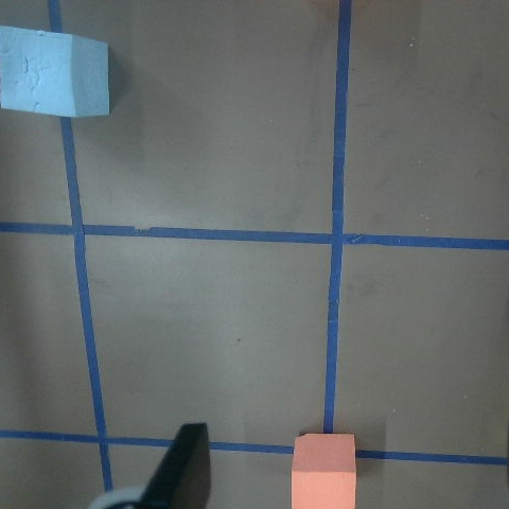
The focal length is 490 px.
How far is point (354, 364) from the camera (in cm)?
49.5
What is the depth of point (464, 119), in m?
0.42
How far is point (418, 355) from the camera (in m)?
0.49
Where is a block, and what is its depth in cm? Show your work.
Position in the image: (52, 73)
Endpoints: (46, 114), (57, 33)
Apparent size = √((57 − 46)² + (114 − 33)²) = 82 px
Actual size ≈ 6.0 cm
Depth = focal length × actual size ÷ apparent size = 490 × 6.0 ÷ 82 = 35.9 cm
